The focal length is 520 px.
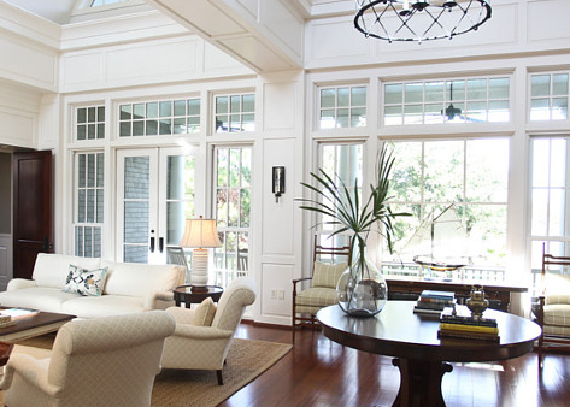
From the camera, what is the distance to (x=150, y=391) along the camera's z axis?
3003mm

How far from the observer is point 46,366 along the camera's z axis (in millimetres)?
2697

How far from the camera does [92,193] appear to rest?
7111 mm

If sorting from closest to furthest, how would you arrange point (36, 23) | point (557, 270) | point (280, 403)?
point (280, 403)
point (557, 270)
point (36, 23)

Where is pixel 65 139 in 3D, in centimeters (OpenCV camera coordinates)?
(-305, -89, 716)

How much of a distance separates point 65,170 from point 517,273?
583 cm

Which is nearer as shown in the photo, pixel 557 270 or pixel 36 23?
pixel 557 270

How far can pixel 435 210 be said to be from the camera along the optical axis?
18.4ft

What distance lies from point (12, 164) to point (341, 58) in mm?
4819

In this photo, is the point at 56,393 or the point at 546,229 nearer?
the point at 56,393

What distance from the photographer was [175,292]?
4.78m

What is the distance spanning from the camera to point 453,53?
547 cm

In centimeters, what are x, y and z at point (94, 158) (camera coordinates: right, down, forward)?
(-263, -62, 712)

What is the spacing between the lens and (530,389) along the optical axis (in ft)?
13.0

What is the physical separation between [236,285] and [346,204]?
251 centimetres

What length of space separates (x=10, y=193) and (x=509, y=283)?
23.8 feet

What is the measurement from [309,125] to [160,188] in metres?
2.14

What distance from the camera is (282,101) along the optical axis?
19.9 feet

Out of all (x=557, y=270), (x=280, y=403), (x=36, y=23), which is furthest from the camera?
(x=36, y=23)

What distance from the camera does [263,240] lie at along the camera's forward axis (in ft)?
20.0

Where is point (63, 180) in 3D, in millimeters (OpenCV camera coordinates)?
(-3078, -325, 7145)

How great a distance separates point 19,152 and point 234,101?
10.5 ft

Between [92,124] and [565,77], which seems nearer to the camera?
[565,77]
